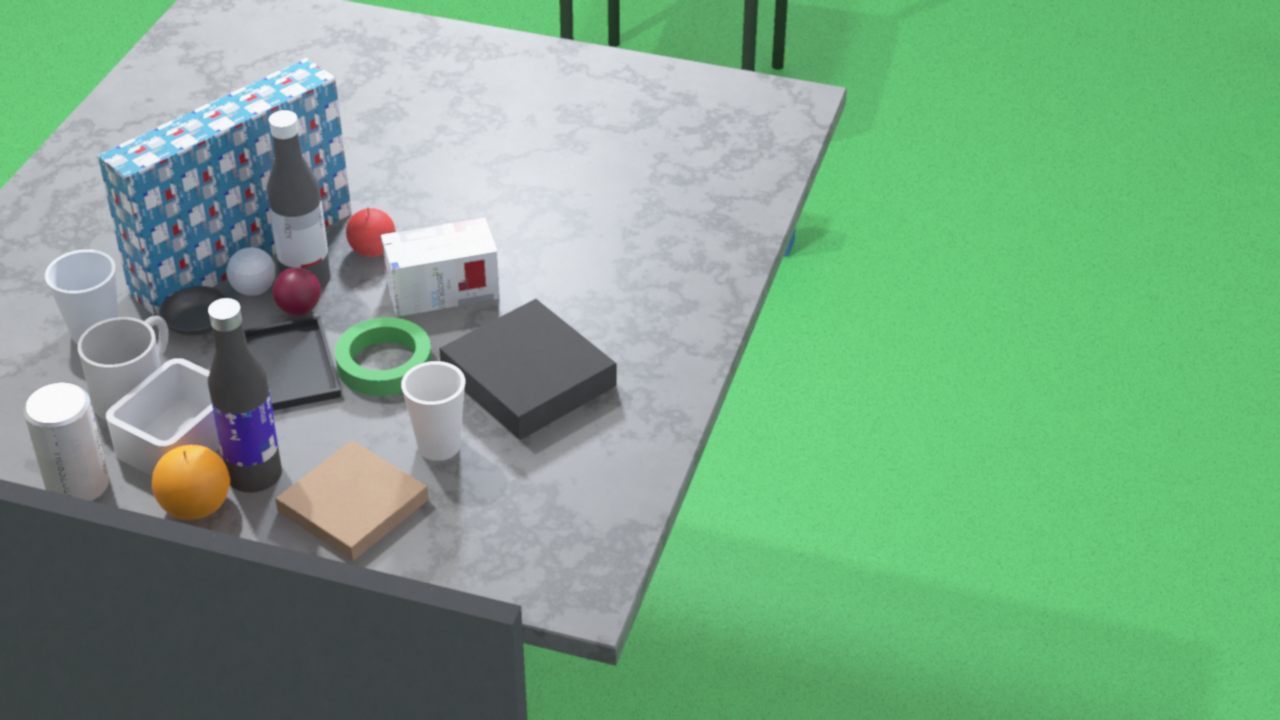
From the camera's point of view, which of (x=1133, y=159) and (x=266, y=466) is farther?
(x=1133, y=159)

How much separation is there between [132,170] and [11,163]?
2062 millimetres

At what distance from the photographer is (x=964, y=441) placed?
343.2cm

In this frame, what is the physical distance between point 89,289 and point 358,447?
1.211 feet

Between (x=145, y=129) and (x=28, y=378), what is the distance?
0.491 m

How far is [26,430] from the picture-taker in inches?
83.40

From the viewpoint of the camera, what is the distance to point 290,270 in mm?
2241

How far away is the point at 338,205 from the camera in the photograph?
2.387m

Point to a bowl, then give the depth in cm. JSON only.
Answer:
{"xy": [190, 309], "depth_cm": 226.7}

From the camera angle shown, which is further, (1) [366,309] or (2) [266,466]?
(1) [366,309]

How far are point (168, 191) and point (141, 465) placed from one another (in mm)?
325

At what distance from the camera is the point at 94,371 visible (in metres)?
2.081

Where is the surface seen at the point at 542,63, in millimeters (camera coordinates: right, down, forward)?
(-135, -411, 2668)

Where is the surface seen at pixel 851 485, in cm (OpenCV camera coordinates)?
(36.8, 21.8, 334.9)

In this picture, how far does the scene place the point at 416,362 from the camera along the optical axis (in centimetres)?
216.9

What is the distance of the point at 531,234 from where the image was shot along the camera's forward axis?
238.2 cm

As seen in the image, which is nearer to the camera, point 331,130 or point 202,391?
point 202,391

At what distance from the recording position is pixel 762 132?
2.547m
